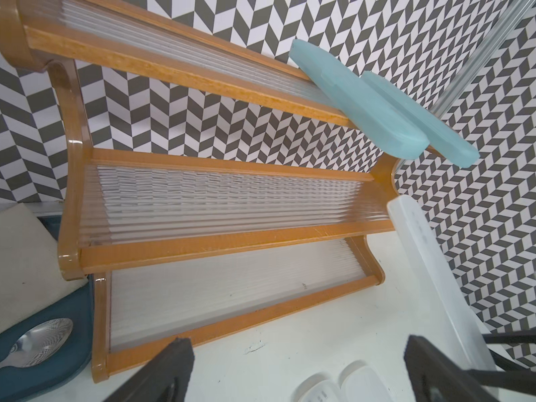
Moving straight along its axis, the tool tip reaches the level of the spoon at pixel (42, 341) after 0.094 m.
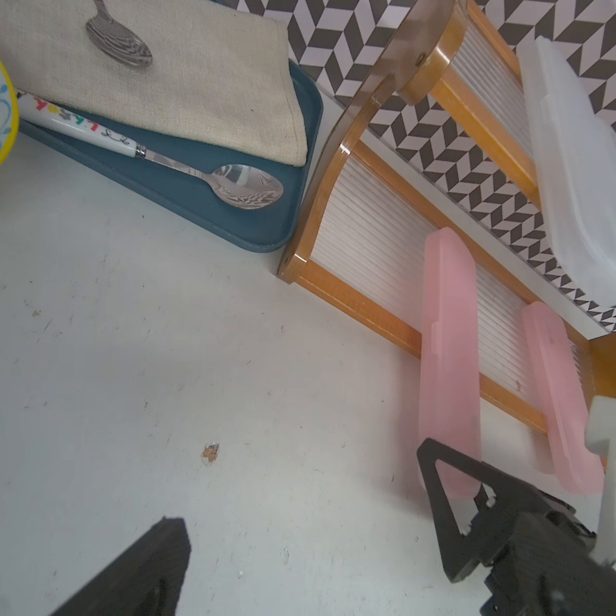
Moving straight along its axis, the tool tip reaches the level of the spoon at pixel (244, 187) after 0.225 m.
